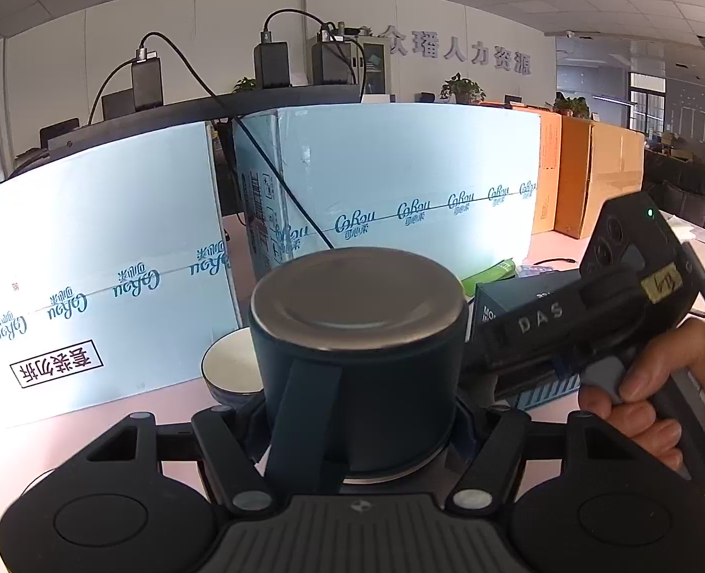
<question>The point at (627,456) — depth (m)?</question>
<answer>About 0.063 metres</answer>
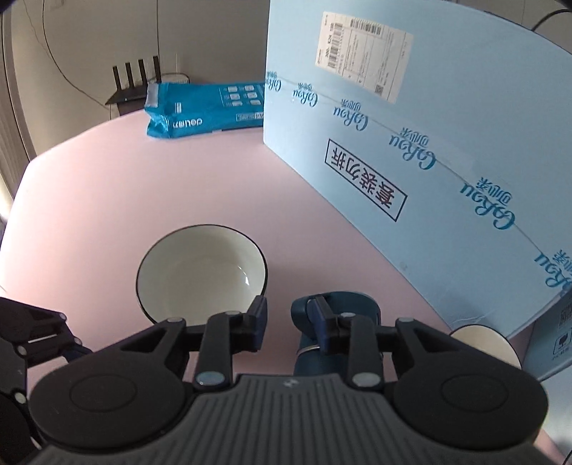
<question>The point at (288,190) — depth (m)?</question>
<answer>About 0.367 metres</answer>
